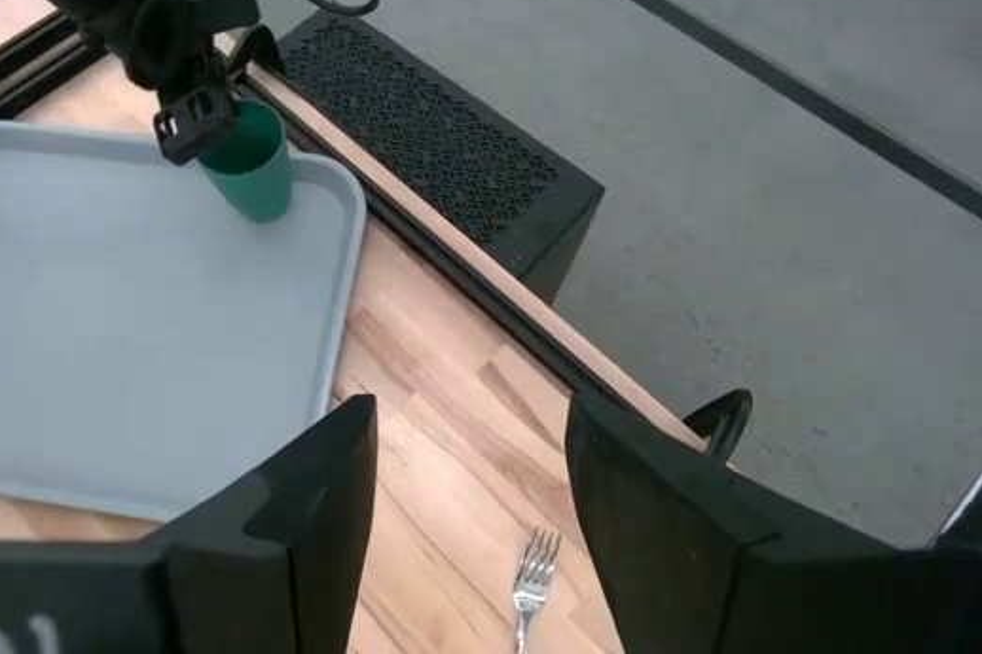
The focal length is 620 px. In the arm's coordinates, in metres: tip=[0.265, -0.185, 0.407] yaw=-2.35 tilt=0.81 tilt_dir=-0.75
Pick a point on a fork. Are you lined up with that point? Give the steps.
Fork: at (535, 571)
Spot straight below the gripper: (445, 565)
Offset right in the picture ≈ 0.072 m
Offset up in the picture ≈ -0.005 m
Picture right, in the arm's axes = (cos(yaw), sin(yaw)) = (cos(-2.35), sin(-2.35)) = (-0.703, -0.711)
Picture up, in the arm's axes = (-sin(yaw), cos(yaw)) = (0.711, -0.703)
Move = offset right × picture right + offset up × picture up = 0.072 × (-0.703, -0.711) + (-0.005) × (0.711, -0.703) = (-0.054, -0.048) m
New position = tip + move = (0.265, -0.185) + (-0.054, -0.048) = (0.211, -0.233) m
Distance to move = √((-0.054)² + (-0.048)²) = 0.072 m
Lined up (within 0.02 m)? 0.072 ≥ 0.02, so no
